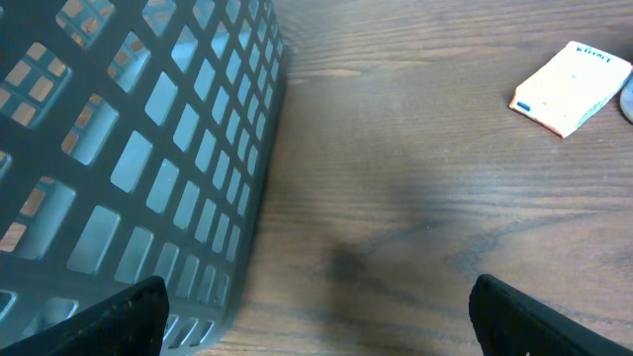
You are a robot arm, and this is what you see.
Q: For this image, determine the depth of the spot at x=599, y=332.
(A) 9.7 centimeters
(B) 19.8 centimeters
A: (B)
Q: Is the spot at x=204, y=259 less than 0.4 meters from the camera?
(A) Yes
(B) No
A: (A)
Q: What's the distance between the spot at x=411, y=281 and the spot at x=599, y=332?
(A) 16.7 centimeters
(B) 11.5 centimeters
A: (B)
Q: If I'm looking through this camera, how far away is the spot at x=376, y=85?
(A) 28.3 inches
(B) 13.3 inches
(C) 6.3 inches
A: (B)
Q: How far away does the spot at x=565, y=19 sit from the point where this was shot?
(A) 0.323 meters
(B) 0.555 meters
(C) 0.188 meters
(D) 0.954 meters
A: (A)
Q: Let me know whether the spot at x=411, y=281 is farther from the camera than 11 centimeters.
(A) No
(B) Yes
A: (B)
